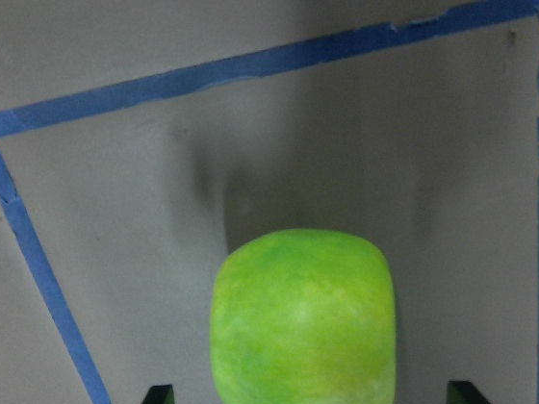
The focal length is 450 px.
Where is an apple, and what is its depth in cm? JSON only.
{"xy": [303, 307], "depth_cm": 15.0}
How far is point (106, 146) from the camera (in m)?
0.190
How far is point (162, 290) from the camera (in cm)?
21.7
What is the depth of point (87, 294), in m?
0.216
